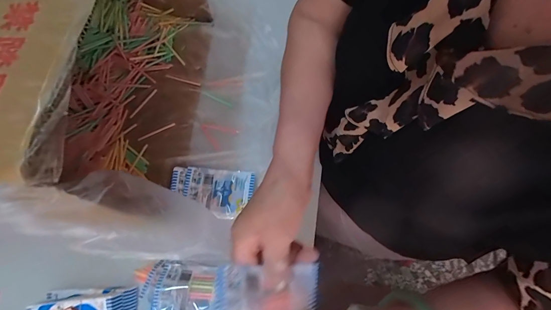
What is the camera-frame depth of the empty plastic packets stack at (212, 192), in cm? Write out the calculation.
Edges: (170, 187), (253, 194)
Actual span parallel to the image plane ≈ 12.4 cm
Span in the image = √((253 - 170)² + (194 - 187)²) = 83 px
Focal length ≈ 280 px
Distance from the camera = focal length · actual span / span in the image = 280 · 12.4 / 83 = 41.8 cm
